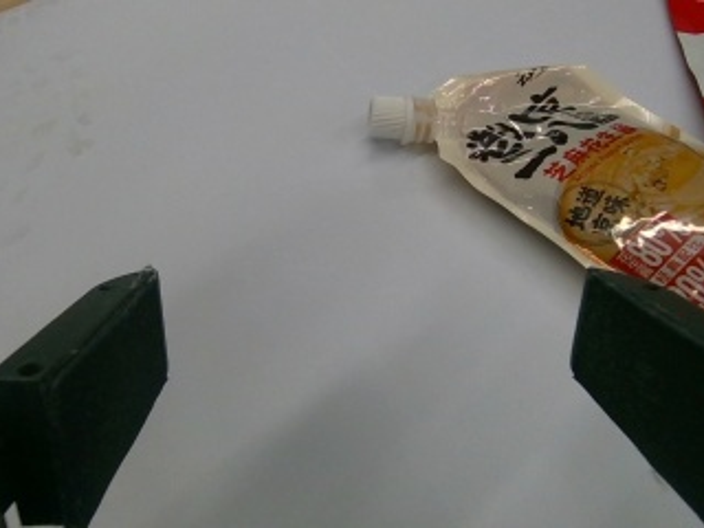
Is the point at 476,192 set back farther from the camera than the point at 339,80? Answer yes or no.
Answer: no
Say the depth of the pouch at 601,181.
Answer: 0.173 m
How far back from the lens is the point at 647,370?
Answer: 0.080 m
